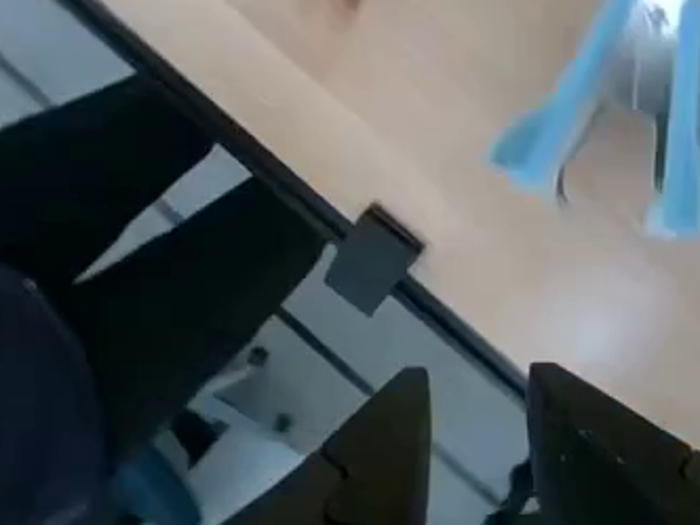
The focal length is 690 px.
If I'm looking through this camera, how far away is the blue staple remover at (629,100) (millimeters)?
About 144 mm.

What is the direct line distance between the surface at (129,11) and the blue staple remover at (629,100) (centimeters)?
It comes to 18.7 cm.

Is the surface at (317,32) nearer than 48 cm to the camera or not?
yes

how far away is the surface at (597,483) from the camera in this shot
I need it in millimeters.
The camera is 73 mm from the surface at (597,483).

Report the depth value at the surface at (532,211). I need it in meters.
Approximately 0.201 m.

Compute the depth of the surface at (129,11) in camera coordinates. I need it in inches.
10.0 in, roughly.

